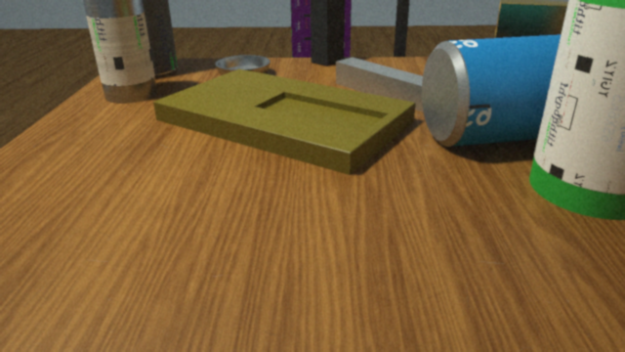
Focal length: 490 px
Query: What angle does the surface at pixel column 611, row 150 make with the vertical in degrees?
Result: 0
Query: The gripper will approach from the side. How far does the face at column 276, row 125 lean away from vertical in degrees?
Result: 90
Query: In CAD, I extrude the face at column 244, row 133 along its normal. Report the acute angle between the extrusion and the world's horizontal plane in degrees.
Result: 0
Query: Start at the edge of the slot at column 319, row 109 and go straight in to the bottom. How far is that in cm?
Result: 0.5
